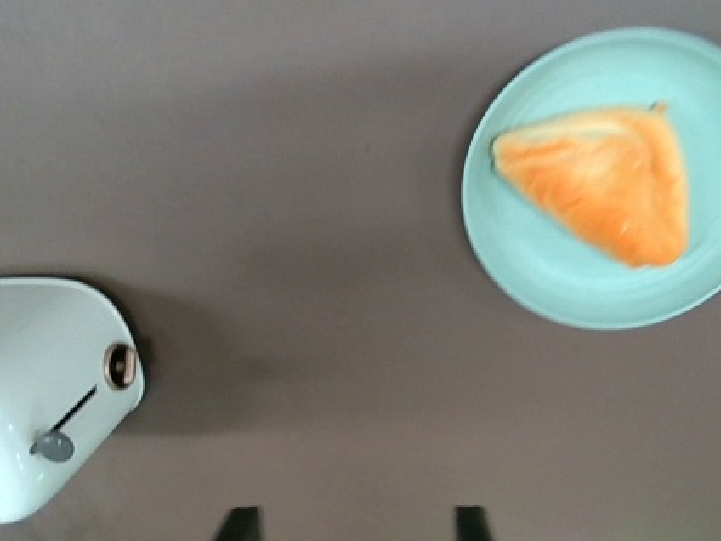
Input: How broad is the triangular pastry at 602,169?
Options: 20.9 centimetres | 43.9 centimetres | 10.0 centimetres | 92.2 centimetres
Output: 10.0 centimetres
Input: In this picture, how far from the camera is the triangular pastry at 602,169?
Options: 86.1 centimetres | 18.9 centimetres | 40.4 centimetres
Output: 40.4 centimetres
